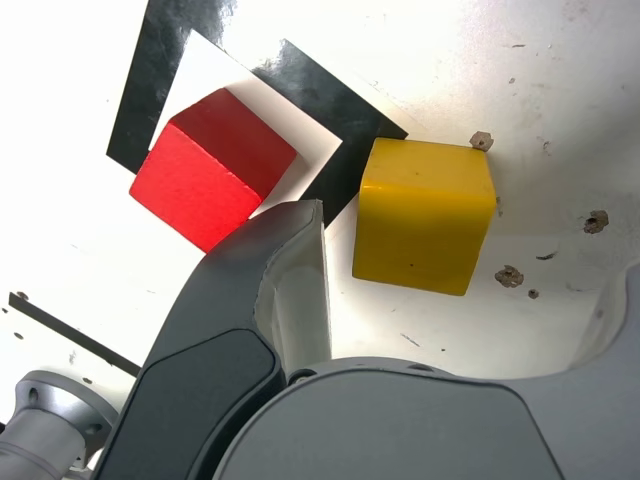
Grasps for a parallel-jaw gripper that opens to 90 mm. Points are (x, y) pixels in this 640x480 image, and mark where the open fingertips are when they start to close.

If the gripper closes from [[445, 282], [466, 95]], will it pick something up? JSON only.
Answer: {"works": true}

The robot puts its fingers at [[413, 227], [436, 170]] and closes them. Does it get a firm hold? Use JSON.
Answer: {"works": false, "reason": "too_narrow"}

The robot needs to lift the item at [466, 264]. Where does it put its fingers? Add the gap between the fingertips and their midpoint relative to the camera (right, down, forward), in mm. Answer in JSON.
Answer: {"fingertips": [[340, 189], [503, 210]], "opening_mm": 62, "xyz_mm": [39, -16, 149]}

